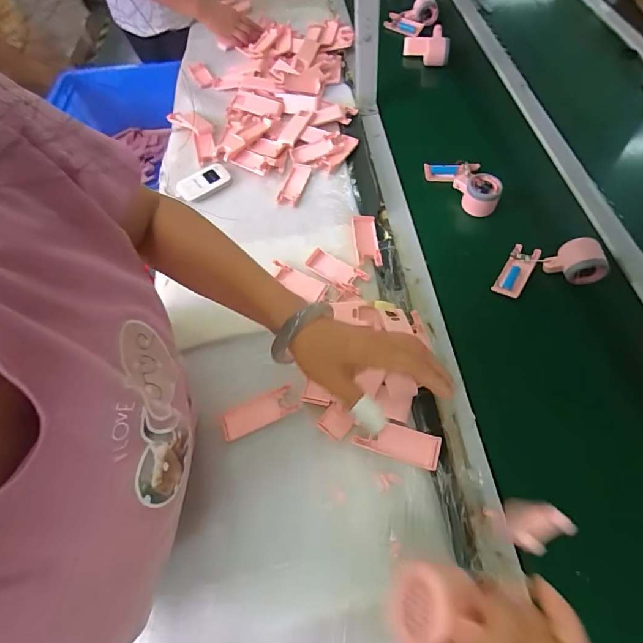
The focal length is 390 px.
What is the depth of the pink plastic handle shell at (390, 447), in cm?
49.0
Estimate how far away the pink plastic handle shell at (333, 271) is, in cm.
62.6
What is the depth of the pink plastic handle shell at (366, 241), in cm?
65.5
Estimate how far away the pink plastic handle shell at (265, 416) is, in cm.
52.2
